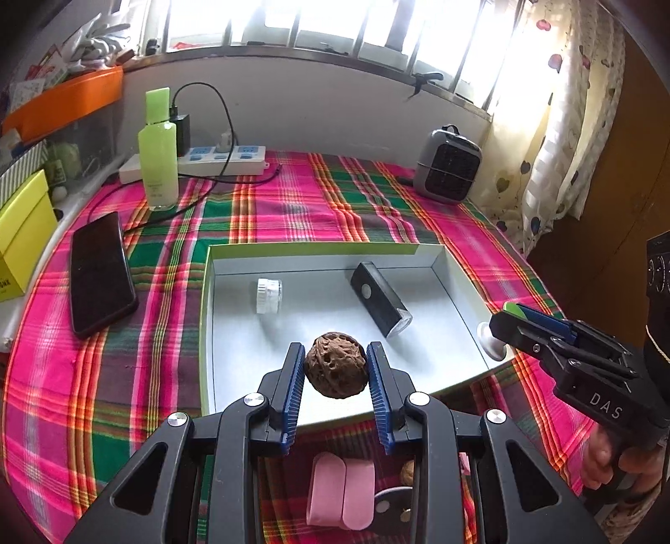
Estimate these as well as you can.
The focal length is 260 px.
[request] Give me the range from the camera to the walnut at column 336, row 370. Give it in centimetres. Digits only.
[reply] 10.5
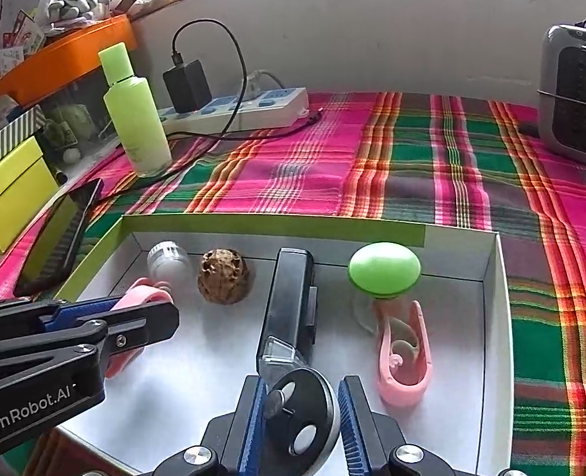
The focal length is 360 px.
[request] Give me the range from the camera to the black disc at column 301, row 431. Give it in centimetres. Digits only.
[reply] 9.6
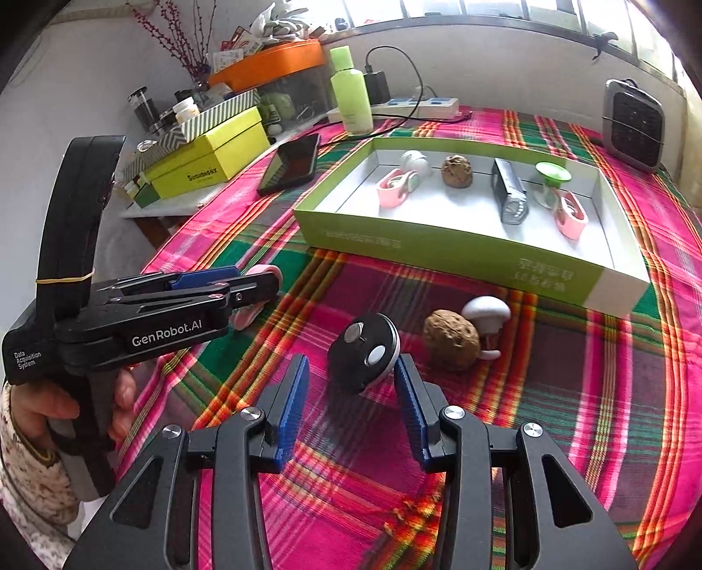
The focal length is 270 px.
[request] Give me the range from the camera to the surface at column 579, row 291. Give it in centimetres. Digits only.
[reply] 11.3
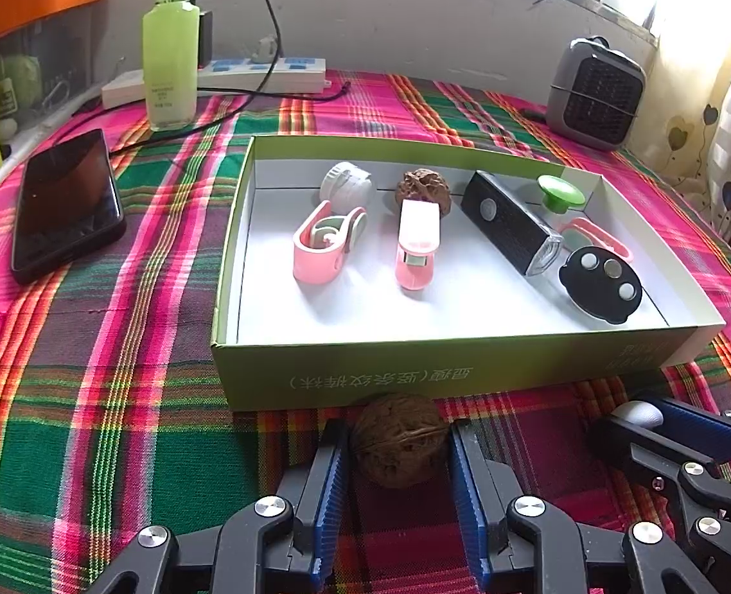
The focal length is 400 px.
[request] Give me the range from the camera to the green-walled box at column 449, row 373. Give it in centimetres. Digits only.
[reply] 12.6
